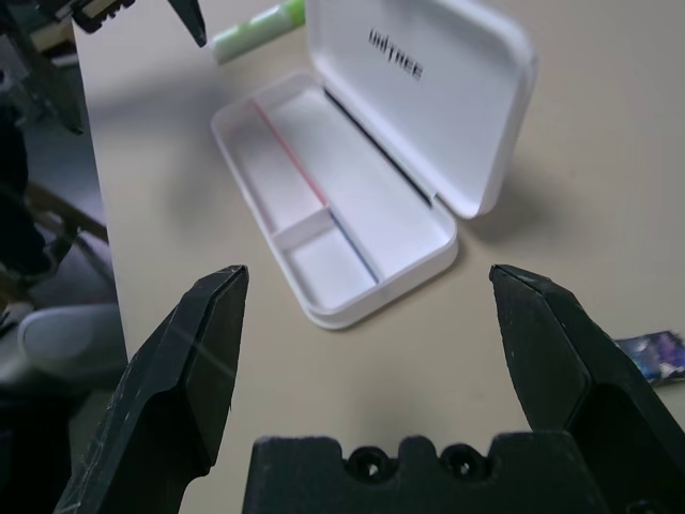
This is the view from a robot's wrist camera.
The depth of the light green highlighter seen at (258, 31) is 38 cm.
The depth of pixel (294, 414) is 19 cm.
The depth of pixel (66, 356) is 39 cm.
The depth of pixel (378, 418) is 18 cm.
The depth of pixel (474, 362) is 18 cm.
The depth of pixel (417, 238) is 22 cm.
